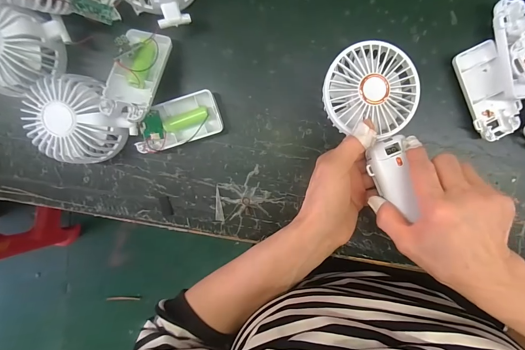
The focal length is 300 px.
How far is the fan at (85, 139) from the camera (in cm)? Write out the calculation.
Opposite edges: (21, 118), (222, 118)
Actual size ≈ 20.4 cm
Size in pixels = 222 − 21 = 201 px
Distance from the camera = focal length × actual size / size in pixels = 300 × 20.4 / 201 = 30.4 cm
